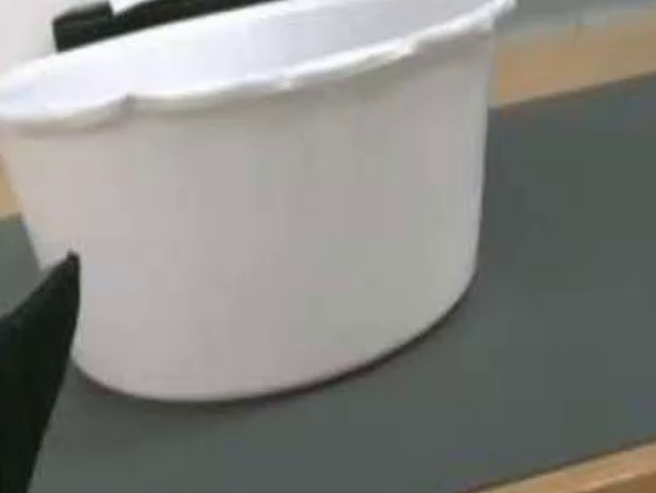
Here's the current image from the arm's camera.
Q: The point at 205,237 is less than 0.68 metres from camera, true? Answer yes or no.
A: Yes.
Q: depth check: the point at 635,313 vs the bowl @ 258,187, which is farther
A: The point at 635,313.
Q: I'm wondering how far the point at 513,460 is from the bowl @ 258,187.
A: 0.107 metres.
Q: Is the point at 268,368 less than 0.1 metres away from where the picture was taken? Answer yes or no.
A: No.
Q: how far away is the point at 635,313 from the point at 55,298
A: 0.261 metres.
